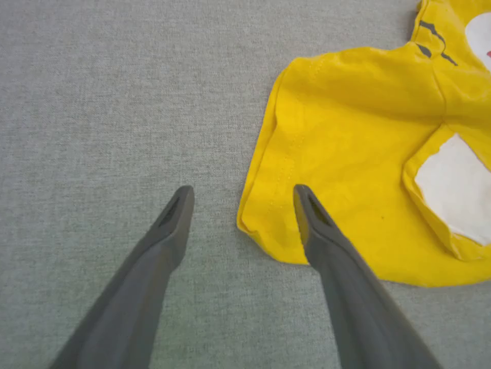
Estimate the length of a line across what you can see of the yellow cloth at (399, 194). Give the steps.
Physical span ≈ 13.8 cm
Opposite edges: (399, 48), (399, 282)
Span in pixels = 282 - 48 = 234 px
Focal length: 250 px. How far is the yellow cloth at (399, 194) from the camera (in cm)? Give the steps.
Distance from the camera = focal length * physical span / span in pixels = 250 * 13.8 / 234 = 14.7 cm
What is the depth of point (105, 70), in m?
0.16
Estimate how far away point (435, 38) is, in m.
0.20
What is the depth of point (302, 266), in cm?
13.2
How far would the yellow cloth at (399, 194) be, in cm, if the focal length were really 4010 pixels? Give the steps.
Distance from the camera = focal length * physical span / span in pixels = 4010 * 13.8 / 234 = 236.5 cm
